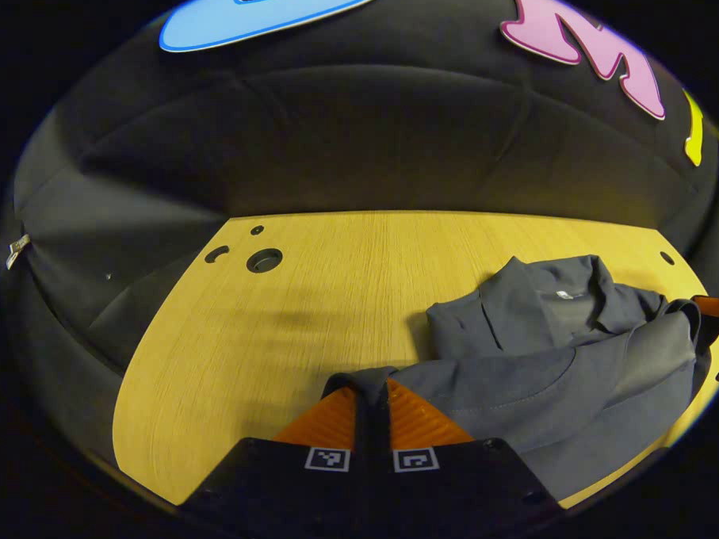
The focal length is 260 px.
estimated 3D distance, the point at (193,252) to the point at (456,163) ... 0.496 m
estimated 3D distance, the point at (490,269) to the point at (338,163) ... 0.255 m
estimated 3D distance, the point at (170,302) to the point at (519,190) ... 0.557 m
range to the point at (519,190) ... 0.320 m
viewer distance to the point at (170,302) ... 0.292 m
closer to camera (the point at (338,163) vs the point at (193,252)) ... The point at (338,163)
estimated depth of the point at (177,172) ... 0.299 m
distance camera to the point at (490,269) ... 0.293 m
